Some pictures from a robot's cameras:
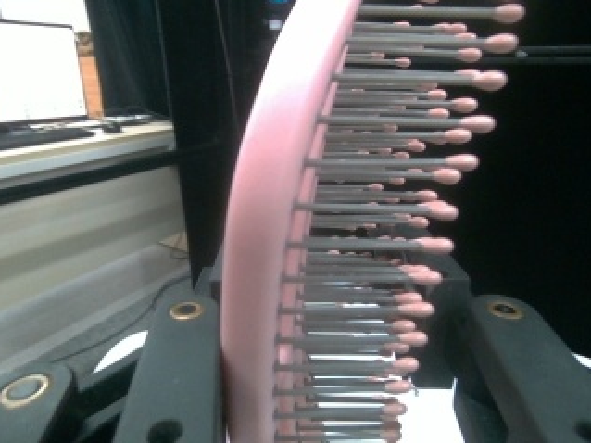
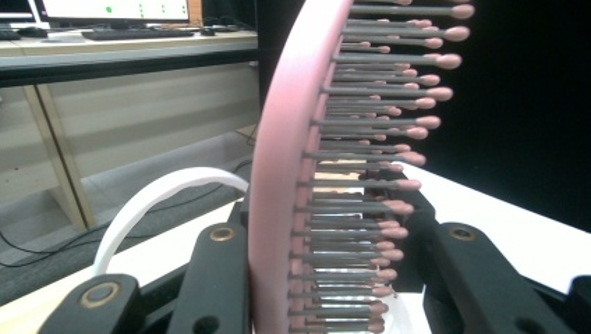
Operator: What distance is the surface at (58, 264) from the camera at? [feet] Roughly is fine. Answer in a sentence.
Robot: The surface at (58, 264) is at a depth of 4 ft.
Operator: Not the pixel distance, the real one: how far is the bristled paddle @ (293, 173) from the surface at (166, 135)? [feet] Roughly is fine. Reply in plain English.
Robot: Straight-line distance, the bristled paddle @ (293, 173) to the surface at (166, 135): 5 ft.
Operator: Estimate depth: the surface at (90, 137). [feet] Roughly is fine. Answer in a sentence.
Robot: The surface at (90, 137) sits 4 ft from the camera.
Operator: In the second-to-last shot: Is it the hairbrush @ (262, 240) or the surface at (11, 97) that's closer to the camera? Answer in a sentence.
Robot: For the hairbrush @ (262, 240) versus the surface at (11, 97), closer to the camera is the hairbrush @ (262, 240).
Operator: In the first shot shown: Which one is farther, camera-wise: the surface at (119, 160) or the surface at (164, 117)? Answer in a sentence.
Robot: Of the surface at (119, 160) and the surface at (164, 117), the one farther from the camera is the surface at (164, 117).
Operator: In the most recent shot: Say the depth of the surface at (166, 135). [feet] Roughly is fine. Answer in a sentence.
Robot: Looking through the camera, the surface at (166, 135) is about 5 ft away.
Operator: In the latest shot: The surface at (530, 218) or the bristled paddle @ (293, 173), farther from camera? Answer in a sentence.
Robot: Given the surface at (530, 218) and the bristled paddle @ (293, 173), the farther one from the lens is the surface at (530, 218).
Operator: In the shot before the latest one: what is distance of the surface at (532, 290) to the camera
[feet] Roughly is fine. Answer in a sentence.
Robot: The z-distance from the camera to the surface at (532, 290) is 3 ft.
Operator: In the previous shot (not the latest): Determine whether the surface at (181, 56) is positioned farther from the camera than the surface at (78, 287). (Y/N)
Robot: N
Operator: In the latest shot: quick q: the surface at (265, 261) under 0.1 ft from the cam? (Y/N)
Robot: N
